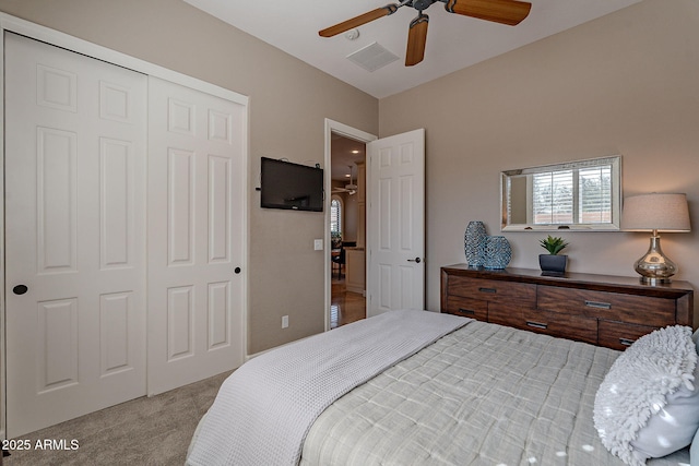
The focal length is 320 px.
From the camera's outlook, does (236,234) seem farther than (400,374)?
Yes

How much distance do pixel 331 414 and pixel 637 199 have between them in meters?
2.54

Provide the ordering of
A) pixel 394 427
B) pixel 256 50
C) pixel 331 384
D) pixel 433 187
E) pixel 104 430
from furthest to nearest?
pixel 433 187 → pixel 256 50 → pixel 104 430 → pixel 331 384 → pixel 394 427

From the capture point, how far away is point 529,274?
2.63m

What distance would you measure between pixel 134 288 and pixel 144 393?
0.77 metres

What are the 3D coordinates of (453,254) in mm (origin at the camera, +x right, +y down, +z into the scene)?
(1148, 240, 3498)

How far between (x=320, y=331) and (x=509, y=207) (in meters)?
2.32

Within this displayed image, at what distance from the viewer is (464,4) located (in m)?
1.81

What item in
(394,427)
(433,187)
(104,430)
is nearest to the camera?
(394,427)

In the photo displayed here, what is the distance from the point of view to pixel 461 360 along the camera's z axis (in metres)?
1.45

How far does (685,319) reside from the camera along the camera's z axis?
194cm

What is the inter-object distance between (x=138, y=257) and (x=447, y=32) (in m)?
3.10

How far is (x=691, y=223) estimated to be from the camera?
2266 millimetres

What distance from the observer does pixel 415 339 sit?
1.67m

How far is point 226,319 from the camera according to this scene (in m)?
2.73

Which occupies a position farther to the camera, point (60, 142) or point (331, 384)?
point (60, 142)

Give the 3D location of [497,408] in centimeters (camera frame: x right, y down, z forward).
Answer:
(49, 59, 106)

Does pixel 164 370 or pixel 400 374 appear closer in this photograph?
pixel 400 374

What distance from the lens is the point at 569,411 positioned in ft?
3.39

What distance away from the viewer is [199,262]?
8.40 ft

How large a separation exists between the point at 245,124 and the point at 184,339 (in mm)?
1869

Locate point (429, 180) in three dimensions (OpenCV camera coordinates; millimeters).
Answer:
(940, -614, 3721)

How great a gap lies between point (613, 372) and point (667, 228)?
5.48 feet
